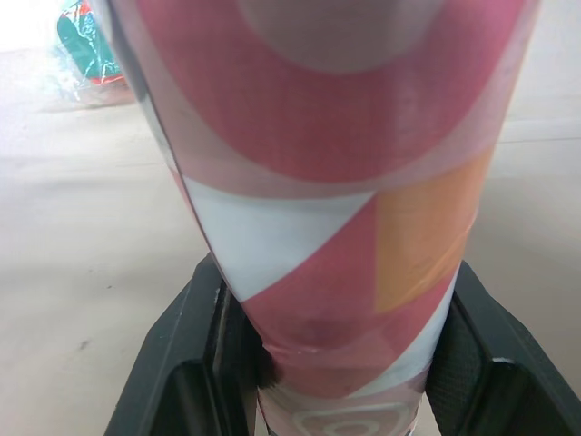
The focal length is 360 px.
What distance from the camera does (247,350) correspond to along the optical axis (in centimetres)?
6.4

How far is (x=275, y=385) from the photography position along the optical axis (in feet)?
0.219

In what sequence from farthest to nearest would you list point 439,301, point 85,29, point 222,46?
point 85,29 → point 439,301 → point 222,46

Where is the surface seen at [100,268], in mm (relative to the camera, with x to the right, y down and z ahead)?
(-90, 23, 167)

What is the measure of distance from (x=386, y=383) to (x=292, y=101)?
5.1 centimetres

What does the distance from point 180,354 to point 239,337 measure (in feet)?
0.033

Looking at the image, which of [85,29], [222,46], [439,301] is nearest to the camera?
[222,46]

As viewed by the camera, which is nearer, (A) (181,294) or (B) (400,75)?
(B) (400,75)

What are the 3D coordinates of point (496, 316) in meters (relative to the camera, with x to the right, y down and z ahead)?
(0.035, 0.017, 0.060)

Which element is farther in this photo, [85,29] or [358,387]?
[85,29]

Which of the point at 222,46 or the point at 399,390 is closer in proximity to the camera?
the point at 222,46

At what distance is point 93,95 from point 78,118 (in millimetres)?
39

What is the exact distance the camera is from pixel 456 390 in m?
0.061

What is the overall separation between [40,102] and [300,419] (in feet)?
1.375

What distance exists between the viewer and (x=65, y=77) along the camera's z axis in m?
0.347

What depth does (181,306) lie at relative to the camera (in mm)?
63

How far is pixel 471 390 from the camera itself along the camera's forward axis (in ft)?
0.189

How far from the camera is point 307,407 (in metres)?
0.066

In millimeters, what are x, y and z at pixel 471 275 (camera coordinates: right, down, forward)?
(35, 11, 68)

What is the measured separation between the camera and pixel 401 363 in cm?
6.1

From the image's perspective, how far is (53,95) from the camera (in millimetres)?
370

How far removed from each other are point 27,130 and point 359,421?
1.205 feet

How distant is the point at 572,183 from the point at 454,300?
0.452 ft
